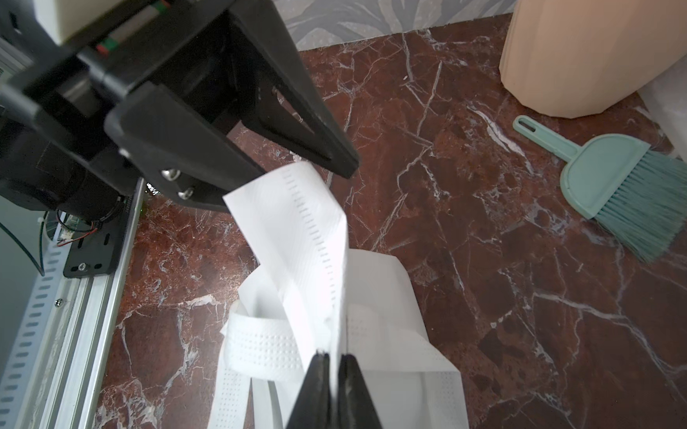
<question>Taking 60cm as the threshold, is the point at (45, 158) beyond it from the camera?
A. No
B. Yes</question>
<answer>A</answer>
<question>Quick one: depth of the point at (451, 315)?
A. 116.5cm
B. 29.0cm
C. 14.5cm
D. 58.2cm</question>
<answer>B</answer>
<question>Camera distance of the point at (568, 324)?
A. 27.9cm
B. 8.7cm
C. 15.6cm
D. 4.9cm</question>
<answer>A</answer>
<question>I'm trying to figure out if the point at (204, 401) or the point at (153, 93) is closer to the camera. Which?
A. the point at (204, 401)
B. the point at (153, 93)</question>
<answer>B</answer>
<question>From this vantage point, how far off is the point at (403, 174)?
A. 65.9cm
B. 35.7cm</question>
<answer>B</answer>
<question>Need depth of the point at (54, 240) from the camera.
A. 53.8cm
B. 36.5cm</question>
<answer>B</answer>
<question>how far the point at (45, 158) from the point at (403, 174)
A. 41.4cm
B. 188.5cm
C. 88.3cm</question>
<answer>A</answer>
